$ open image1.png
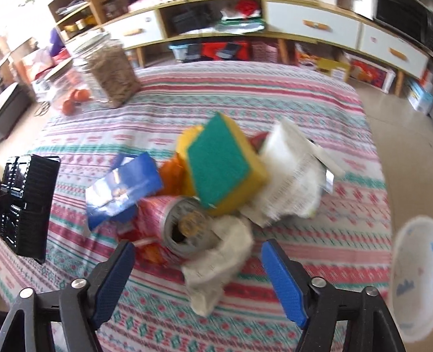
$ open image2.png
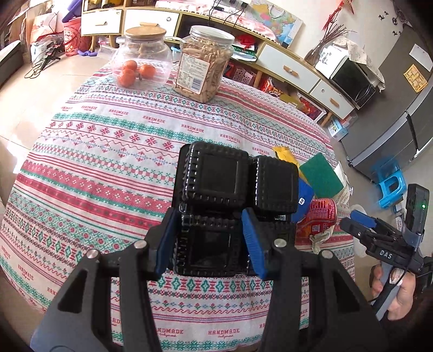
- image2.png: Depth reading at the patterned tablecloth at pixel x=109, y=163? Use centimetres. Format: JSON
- {"estimate_cm": 20.8}
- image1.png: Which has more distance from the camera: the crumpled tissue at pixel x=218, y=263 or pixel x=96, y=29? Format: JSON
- {"estimate": "pixel x=96, y=29"}
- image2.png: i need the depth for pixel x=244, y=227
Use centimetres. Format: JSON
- {"estimate_cm": 10.1}
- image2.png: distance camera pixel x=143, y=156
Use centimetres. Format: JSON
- {"estimate_cm": 23.0}
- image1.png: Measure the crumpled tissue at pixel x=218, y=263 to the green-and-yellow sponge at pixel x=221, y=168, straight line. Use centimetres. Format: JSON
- {"estimate_cm": 7.8}
